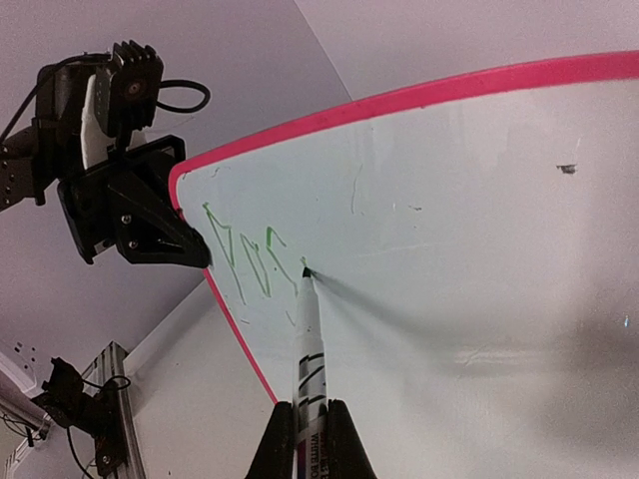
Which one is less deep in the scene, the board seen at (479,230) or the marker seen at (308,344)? board
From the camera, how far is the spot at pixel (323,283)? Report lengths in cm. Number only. 13.7
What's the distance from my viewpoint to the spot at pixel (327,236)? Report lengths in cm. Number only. 12.2
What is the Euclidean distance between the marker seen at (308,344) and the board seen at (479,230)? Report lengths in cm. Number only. 6.4
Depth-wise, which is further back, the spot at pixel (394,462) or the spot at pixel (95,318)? spot at pixel (95,318)
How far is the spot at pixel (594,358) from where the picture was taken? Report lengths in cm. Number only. 7.6
